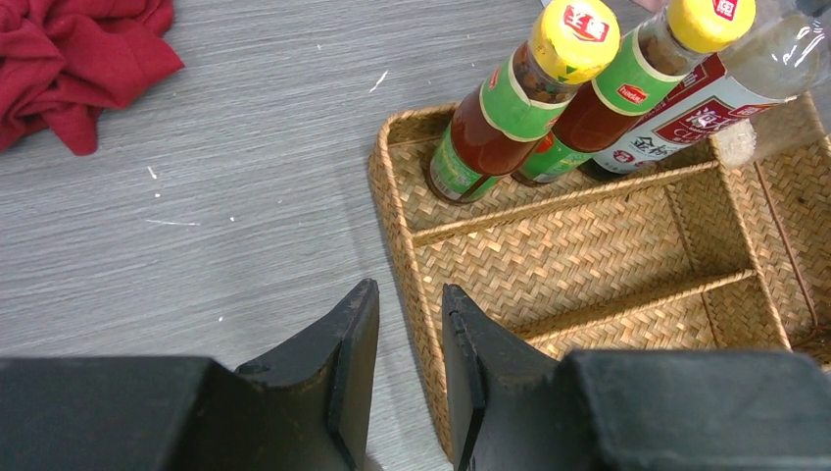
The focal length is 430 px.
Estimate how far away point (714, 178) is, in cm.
32.0
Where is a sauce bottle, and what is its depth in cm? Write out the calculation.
Location: (506, 115)
Edge pixels: (492, 75), (550, 126)
Span in pixels = √((550 - 492)² + (126 - 75)²) = 77 px
True span ≈ 3.6 cm
Depth = focal length × true span / span in pixels = 430 × 3.6 / 77 = 20.1 cm
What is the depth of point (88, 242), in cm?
29.5
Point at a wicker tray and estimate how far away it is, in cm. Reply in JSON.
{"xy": [612, 265], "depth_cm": 35.4}
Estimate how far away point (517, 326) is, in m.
0.332
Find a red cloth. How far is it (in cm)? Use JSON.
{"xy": [84, 51], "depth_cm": 27.2}
